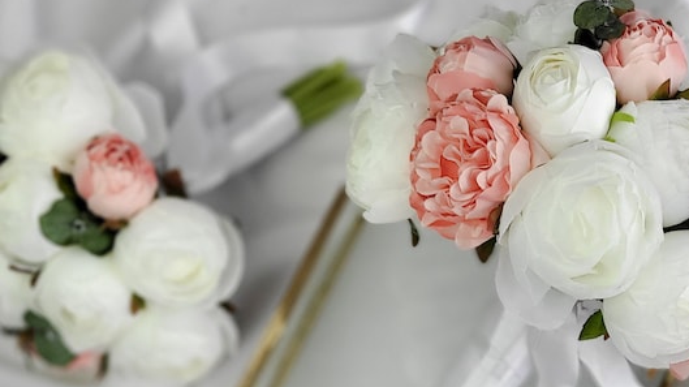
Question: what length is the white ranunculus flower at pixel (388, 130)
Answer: 9.7 centimeters

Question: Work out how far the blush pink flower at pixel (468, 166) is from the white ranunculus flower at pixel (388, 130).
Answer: 5.8 centimeters

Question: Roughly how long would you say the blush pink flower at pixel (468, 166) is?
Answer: 7.5 centimeters

